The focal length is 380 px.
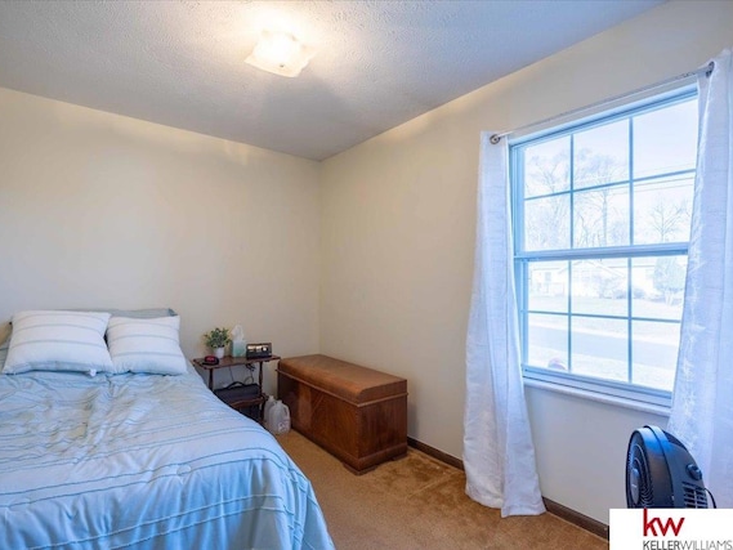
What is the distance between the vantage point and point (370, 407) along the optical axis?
2.57 meters

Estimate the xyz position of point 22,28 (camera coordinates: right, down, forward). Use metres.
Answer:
(-1.72, -1.23, 1.85)

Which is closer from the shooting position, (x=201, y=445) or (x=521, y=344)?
(x=201, y=445)

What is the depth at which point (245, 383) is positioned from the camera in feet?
10.9

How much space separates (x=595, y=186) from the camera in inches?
80.3

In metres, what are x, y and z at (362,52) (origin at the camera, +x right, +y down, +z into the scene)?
(-0.02, -1.20, 2.04)

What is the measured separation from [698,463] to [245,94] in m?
2.98

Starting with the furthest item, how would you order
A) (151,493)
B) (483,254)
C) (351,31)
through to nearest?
(483,254) → (351,31) → (151,493)

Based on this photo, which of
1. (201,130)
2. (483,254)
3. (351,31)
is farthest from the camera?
(201,130)

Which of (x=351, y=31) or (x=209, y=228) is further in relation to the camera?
(x=209, y=228)

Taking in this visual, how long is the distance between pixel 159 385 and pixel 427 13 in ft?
7.77

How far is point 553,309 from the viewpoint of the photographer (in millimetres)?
2213

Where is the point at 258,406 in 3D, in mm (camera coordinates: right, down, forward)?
(-930, 1125, 3233)

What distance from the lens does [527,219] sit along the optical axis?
234 cm

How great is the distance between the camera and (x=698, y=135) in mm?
1587

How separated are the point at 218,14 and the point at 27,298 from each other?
2.25 metres

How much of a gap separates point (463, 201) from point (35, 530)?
249 centimetres

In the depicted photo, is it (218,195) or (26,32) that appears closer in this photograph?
(26,32)

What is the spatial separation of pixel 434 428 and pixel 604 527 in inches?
43.1

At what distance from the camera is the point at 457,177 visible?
8.50 feet

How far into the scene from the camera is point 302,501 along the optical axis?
4.67 ft

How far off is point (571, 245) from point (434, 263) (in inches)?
35.0

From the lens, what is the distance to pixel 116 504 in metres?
1.12
